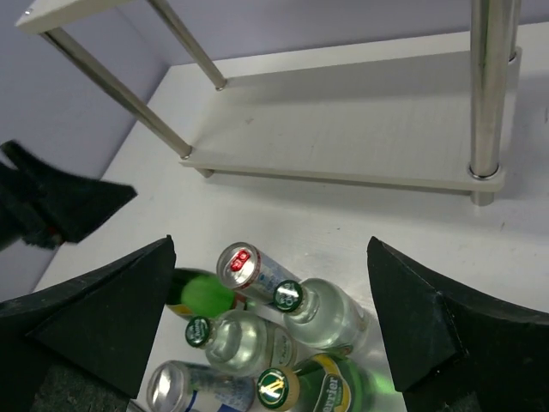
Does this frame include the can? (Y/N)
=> Y
